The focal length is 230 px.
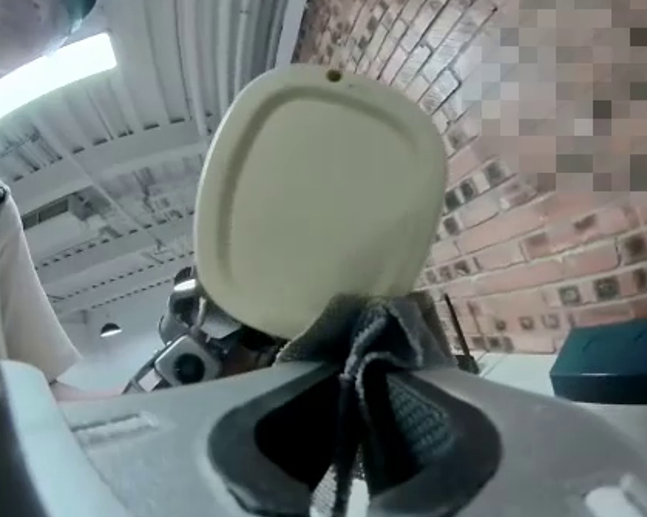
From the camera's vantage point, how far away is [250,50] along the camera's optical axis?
146.8 centimetres

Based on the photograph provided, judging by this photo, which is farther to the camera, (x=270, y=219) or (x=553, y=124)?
(x=553, y=124)

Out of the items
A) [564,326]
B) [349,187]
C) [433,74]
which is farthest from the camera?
[433,74]

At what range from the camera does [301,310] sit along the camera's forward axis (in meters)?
0.101

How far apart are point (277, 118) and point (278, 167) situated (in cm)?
2.0

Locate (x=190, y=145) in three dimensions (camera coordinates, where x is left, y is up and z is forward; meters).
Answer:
(1.196, 0.957, 1.819)

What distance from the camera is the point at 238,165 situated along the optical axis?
0.291 feet

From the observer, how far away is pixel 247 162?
3.51 inches

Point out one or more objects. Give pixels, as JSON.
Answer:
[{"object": "cloth", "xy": [366, 349]}]

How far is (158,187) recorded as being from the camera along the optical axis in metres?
2.511

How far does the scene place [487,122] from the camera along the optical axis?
1.208ft

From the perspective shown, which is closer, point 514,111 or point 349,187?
point 349,187

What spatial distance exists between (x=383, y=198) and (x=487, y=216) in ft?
1.685

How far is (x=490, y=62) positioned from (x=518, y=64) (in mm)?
62

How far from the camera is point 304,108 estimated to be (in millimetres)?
83

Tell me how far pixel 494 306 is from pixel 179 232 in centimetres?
392.1

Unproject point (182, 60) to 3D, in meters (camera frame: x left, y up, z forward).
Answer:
(1.133, 1.450, 1.317)

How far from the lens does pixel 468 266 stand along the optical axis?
1.812ft
